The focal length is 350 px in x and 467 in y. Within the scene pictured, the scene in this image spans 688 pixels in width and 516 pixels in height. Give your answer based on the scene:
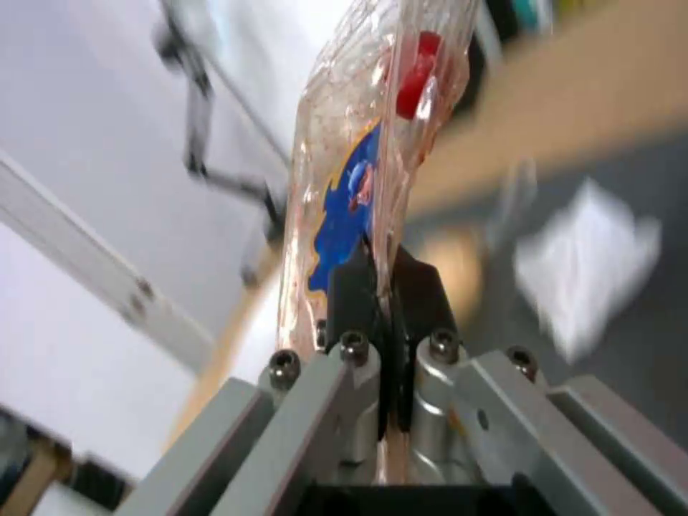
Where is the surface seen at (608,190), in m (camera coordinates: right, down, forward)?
(0.286, -0.056, 0.378)

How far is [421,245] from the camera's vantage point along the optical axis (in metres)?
0.561

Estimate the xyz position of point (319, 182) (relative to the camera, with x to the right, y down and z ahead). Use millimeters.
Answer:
(-11, -25, 157)

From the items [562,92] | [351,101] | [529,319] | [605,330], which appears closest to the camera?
[351,101]

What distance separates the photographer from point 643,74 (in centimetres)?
43.1

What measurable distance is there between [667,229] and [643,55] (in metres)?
0.237

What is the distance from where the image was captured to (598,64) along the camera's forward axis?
1.634 feet

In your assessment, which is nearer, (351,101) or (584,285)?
(351,101)

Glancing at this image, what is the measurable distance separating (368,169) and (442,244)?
40.5 centimetres

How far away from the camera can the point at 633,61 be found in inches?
17.89

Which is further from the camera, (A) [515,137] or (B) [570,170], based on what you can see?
(A) [515,137]

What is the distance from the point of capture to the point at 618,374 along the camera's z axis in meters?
0.284

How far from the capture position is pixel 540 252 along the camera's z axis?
0.397 m

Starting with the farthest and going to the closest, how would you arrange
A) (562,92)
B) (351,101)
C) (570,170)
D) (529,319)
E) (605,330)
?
(562,92) > (570,170) > (529,319) > (605,330) > (351,101)

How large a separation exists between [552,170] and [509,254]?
0.109 metres

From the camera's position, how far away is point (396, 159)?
0.130 m

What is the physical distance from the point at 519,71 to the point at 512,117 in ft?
0.377

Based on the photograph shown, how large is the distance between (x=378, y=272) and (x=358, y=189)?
0.111 feet

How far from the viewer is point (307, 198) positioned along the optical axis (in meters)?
0.159

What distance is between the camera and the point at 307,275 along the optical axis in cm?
15.5

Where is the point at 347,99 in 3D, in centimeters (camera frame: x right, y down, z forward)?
(0.1, -5.3, 15.5)

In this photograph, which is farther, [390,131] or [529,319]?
[529,319]

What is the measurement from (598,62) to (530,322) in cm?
34.1
